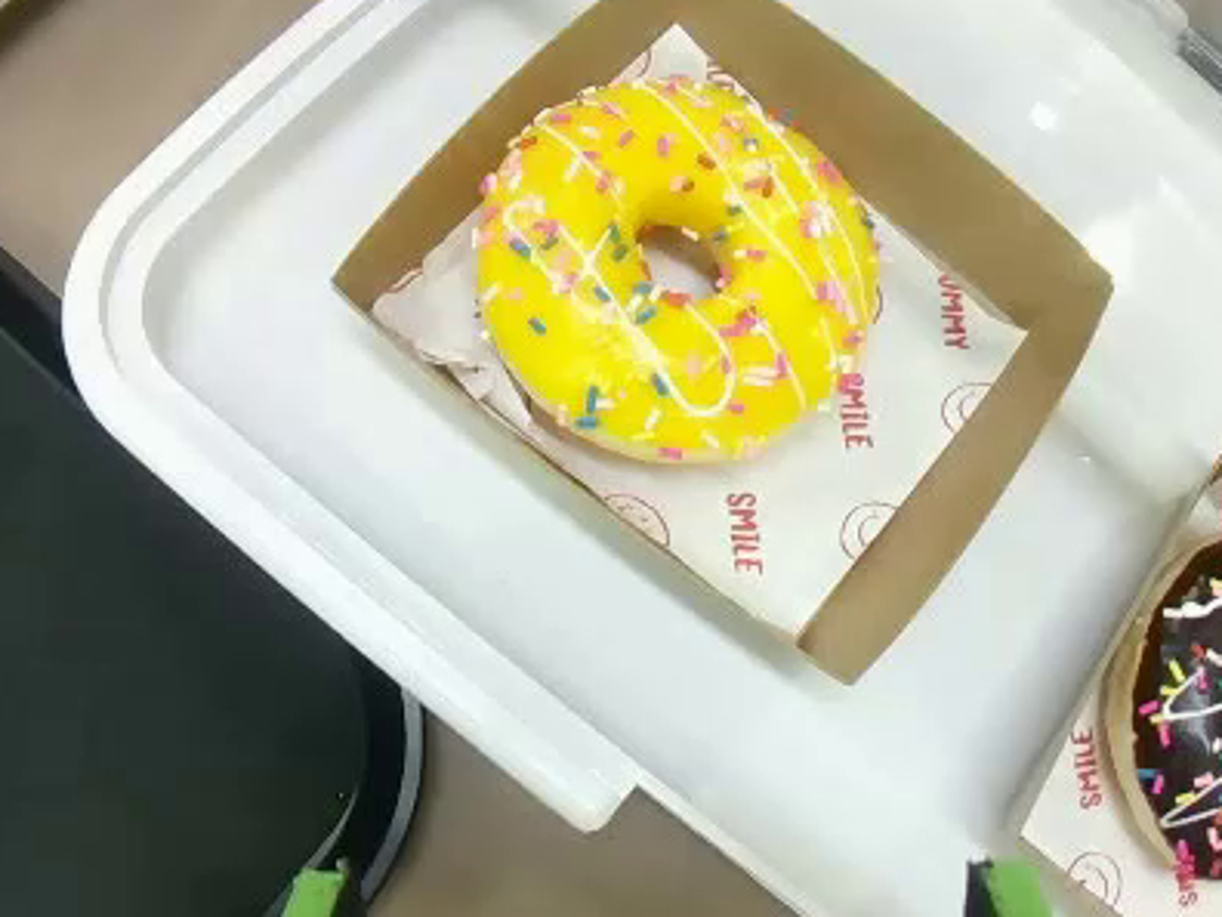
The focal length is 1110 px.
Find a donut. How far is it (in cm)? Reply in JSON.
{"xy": [652, 368], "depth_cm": 23.5}
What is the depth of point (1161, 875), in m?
0.261
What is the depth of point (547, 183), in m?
0.235
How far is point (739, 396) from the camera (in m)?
0.240
